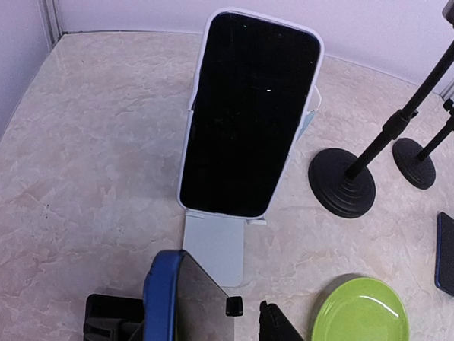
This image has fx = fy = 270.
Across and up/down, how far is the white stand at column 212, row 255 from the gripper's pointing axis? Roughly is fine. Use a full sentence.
It's 1 millimeter to the right and 106 millimeters down in the gripper's frame.

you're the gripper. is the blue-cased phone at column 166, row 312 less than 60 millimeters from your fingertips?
yes

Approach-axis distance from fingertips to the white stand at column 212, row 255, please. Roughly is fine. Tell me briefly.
The white stand at column 212, row 255: 156 millimeters.

